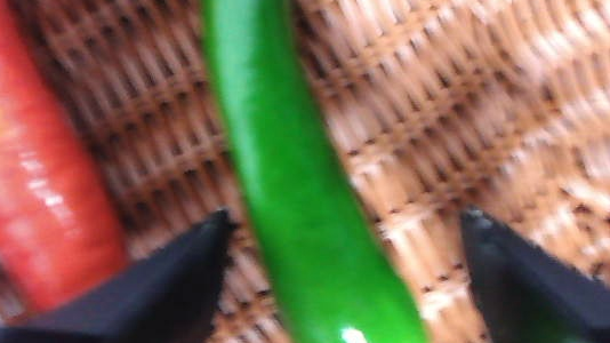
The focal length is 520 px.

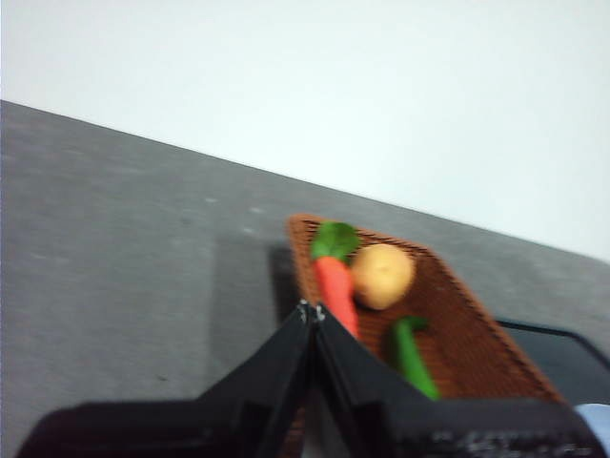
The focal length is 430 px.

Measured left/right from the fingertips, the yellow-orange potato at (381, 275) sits 66 mm to the right.
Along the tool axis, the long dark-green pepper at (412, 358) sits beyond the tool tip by 181 mm.
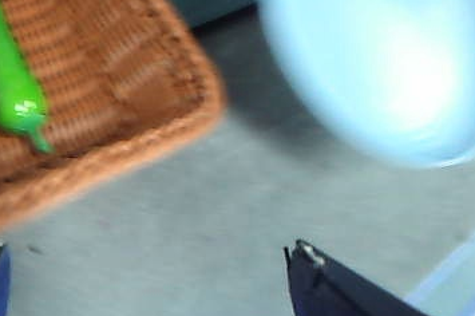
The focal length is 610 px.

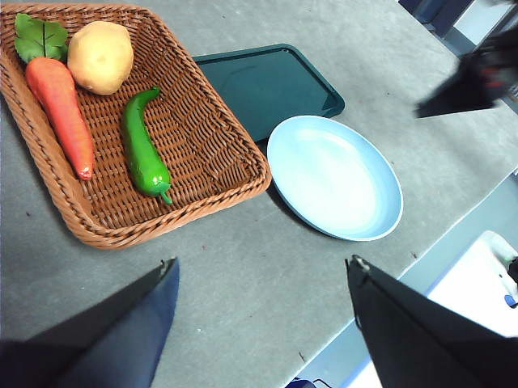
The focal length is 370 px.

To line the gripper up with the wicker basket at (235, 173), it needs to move 32 mm to the left.
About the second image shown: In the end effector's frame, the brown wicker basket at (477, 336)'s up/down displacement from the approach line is 162 mm down.
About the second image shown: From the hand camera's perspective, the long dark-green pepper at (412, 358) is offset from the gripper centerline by 145 mm down.
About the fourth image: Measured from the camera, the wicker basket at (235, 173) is 394 mm away.
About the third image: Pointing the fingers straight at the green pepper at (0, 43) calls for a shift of 85 mm to the left and 3 mm up.
